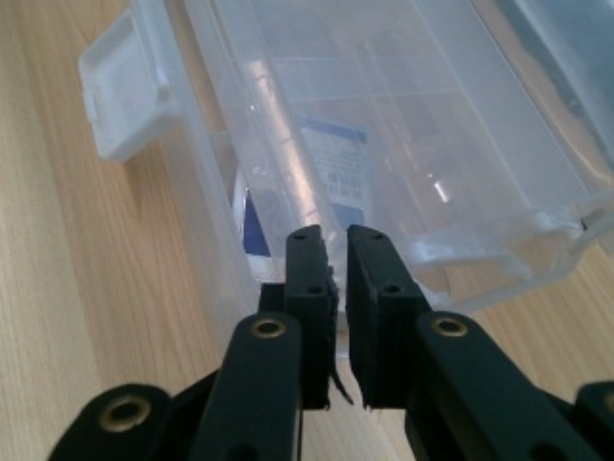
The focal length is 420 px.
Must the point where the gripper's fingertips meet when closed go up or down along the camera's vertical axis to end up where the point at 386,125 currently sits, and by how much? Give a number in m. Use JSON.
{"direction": "up", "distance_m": 0.069}

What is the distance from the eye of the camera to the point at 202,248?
254 mm

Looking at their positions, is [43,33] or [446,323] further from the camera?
[43,33]

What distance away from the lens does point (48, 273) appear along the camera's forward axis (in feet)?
0.717

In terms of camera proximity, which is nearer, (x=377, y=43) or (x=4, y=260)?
(x=4, y=260)

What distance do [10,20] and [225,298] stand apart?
0.790 ft

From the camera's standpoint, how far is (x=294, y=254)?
3.64 inches

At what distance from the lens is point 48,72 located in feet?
0.890

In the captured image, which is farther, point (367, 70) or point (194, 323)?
point (367, 70)

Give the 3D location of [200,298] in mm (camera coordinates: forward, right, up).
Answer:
(241, -62, -39)

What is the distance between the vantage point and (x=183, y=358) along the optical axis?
0.733 ft

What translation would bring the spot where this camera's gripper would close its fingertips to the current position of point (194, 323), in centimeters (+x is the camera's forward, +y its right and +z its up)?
(12.0, -7.0, -4.6)

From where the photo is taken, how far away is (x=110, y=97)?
0.210m

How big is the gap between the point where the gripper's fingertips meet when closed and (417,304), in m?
0.038

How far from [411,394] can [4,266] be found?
0.224 meters

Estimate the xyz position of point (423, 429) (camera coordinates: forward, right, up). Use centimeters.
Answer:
(7.0, 2.0, -3.4)

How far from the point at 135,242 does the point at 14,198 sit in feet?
0.227

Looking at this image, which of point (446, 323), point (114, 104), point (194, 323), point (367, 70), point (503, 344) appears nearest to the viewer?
point (446, 323)

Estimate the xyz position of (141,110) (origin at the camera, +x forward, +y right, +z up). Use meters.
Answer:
(0.192, -0.077, 0.056)

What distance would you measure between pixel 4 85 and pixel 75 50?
54 mm

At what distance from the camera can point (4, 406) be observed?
0.188 metres

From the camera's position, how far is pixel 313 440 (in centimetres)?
22.7

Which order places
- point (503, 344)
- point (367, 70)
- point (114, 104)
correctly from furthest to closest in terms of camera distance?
1. point (503, 344)
2. point (367, 70)
3. point (114, 104)

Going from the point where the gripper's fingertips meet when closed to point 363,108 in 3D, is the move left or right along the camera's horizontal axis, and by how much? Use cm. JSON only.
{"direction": "right", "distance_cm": 2.7}

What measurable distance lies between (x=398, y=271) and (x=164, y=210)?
203 millimetres

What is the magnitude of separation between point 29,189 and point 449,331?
0.247 meters

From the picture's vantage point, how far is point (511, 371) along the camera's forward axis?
0.061m
